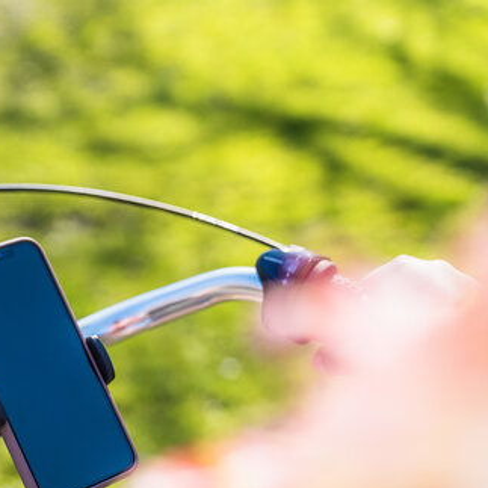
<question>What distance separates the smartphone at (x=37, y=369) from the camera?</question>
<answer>Approximately 86.4 centimetres.</answer>
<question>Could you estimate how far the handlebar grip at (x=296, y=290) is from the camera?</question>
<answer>Around 93.7 centimetres.</answer>
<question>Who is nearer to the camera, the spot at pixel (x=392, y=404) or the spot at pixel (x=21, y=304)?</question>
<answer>The spot at pixel (x=392, y=404) is nearer the lens.</answer>
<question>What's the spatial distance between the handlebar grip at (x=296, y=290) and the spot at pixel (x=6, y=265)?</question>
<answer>17.6 centimetres or so.</answer>
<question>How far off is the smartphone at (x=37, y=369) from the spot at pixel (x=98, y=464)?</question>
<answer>Looks like 6.0 centimetres.</answer>
